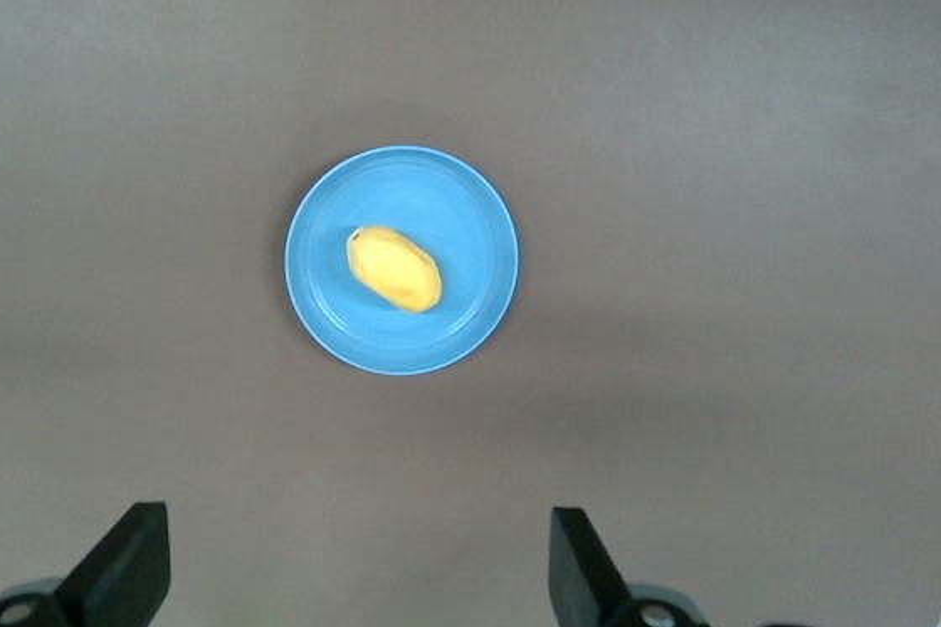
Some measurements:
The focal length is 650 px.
How should the TCP move, along its own three axes, to reach the potato? Reply in plain English.

The move is 0.2 in right, 1.3 in up and 14.1 in forward.

I'm trying to aim at the plate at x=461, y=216 — tell me the sideways and up/down shift. Reply in plain English.

I'd say 2.4 in right and 2.9 in up.

Along the approach axis only, how far from the fingertips to the plate? Reply in plain English.

Roughly 16.1 in ahead of the tips.

